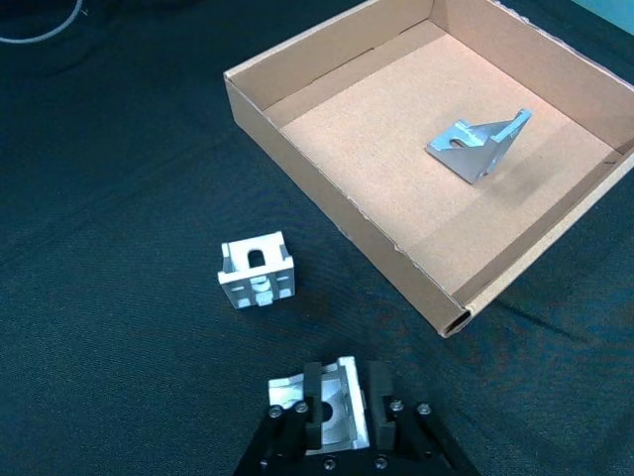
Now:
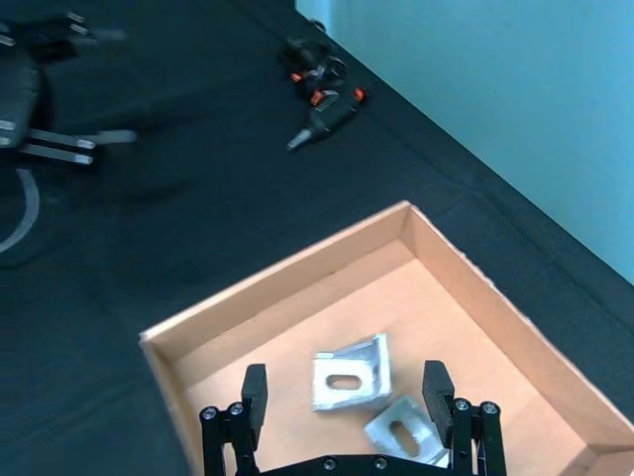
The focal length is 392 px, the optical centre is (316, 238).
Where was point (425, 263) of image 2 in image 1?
[456, 35]
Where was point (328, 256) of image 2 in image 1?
[372, 21]
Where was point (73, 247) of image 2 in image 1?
[120, 48]
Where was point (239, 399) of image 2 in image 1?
[312, 141]
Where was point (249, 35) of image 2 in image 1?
out of view
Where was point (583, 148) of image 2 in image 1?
out of view
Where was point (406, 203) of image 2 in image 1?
out of view
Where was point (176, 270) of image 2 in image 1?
[226, 58]
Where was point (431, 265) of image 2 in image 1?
[463, 33]
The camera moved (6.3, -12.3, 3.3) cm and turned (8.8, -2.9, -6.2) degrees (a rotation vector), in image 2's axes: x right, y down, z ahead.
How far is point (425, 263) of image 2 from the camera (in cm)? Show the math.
Same point in image 1: (456, 35)
Lens distortion: small
With the camera's turn undone = (456, 35) rotated by (-8.8, 2.9, 6.2) degrees = (487, 119)
Shift in y = 119 − 263 = -144 px
Pixels from centre = 119 − 238 = -119 px
Depth = (focal length × move down − pixels from centre × move ahead) ÷ shift = (392 × (-12.3) − (-119) × 3.3) ÷ (-144) = (-4821.6 − (-392.7)) ÷ (-144) = -4428.9 ÷ (-144) = 30.8 cm
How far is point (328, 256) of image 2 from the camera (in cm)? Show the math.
Same point in image 1: (372, 21)
Lens distortion: small
With the camera's turn undone = (372, 21) rotated by (-8.8, 2.9, 6.2) degrees = (407, 100)
Shift in y = 100 − 256 = -156 px
Pixels from centre = 100 − 238 = -138 px
Depth = (focal length × move down − pixels from centre × move ahead) ÷ shift = (392 × (-12.3) − (-138) × 3.3) ÷ (-156) = (-4821.6 − (-455.4)) ÷ (-156) = -4366.2 ÷ (-156) = 28.0 cm
